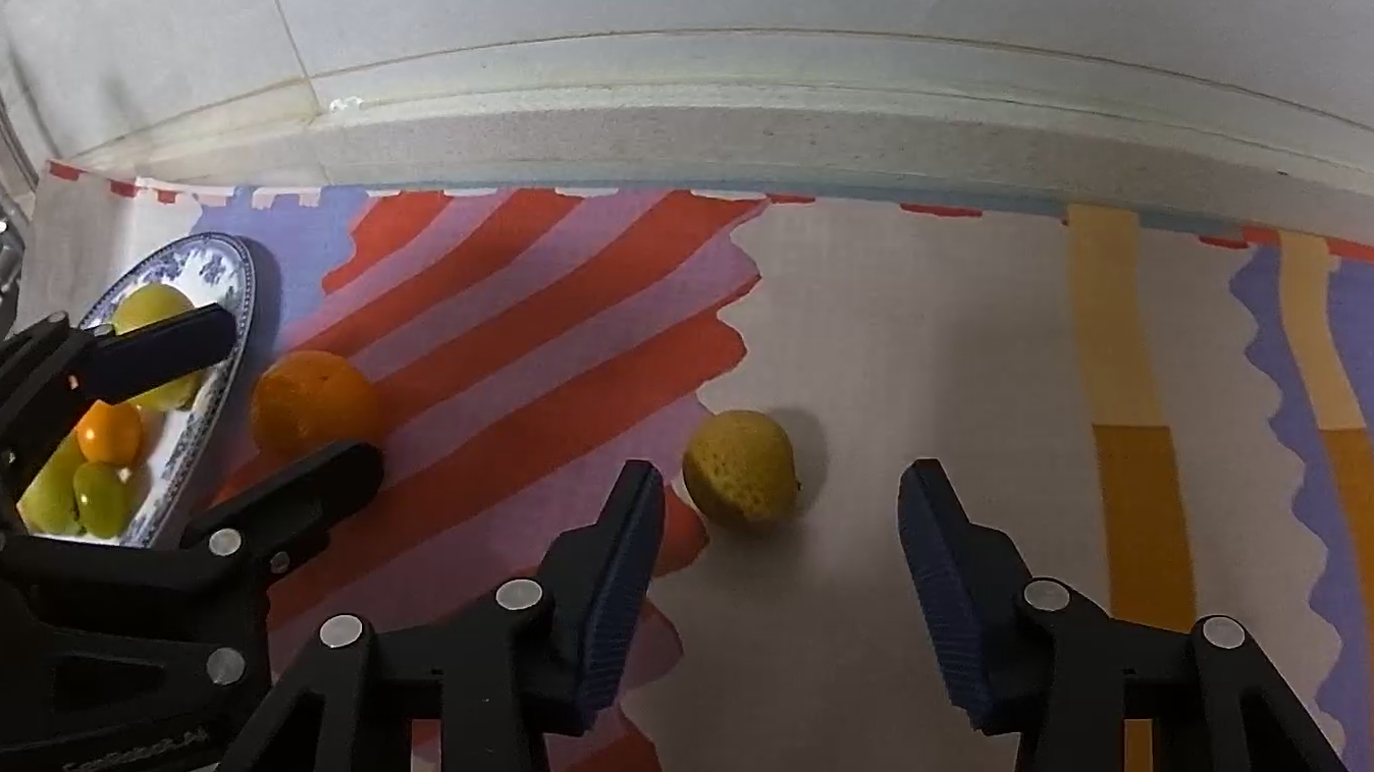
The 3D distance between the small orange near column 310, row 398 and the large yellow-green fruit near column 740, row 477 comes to 116 mm.
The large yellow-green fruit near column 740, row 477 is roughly 24 mm across.
